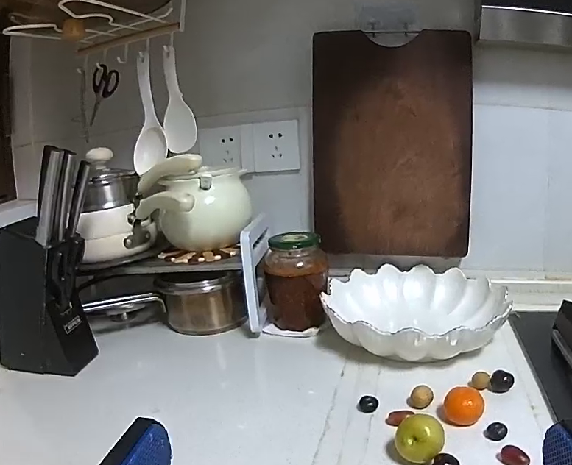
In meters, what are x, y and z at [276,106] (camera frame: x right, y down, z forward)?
(-0.022, -0.228, 0.798)

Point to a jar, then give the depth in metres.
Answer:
(294,291), 0.688 metres

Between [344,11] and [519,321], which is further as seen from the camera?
[344,11]

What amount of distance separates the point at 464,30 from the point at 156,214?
60.1cm

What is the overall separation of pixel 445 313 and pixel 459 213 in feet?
0.556

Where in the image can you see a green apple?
(419, 438)

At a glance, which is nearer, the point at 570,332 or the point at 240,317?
the point at 570,332

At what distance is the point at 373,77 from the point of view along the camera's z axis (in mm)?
717

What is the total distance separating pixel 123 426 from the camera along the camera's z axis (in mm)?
482

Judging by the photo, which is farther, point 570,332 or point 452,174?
point 452,174

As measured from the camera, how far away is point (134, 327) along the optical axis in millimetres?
784

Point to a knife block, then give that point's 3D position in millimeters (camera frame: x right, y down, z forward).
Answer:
[46, 301], at (-349, 86, 583)

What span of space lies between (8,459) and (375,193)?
0.675 m

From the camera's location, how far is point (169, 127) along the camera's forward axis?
756 millimetres

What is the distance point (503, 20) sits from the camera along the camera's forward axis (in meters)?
0.570

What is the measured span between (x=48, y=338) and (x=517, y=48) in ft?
2.884

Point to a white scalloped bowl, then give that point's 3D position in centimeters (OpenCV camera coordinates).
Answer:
(417, 312), at (21.8, 13.1, 72.1)

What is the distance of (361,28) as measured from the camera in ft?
2.387

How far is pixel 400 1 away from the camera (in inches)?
27.53

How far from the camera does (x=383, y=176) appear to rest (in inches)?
29.33

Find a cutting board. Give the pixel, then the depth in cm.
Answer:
[393,143], 73.0 cm

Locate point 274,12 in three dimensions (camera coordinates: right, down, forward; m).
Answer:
(-0.032, -0.401, 0.760)
